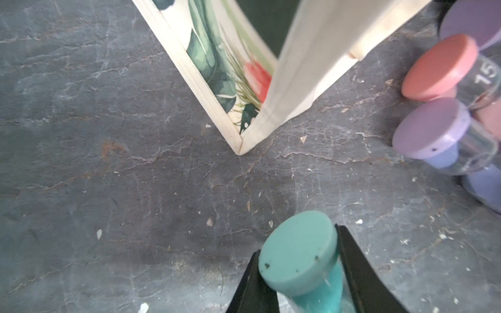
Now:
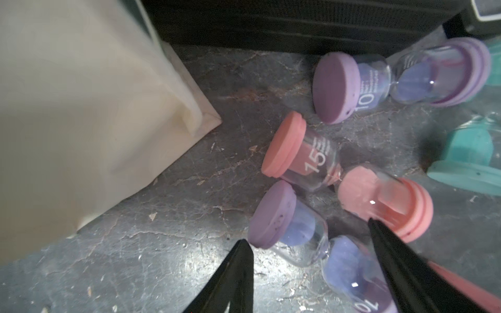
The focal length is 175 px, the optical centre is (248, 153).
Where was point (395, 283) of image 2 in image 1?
on the gripper
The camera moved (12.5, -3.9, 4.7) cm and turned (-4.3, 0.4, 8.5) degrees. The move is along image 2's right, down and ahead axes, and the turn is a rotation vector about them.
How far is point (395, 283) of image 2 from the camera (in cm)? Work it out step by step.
Same point in image 1: it moves with the camera, so can't triangulate
Depth ≈ 7.0 cm
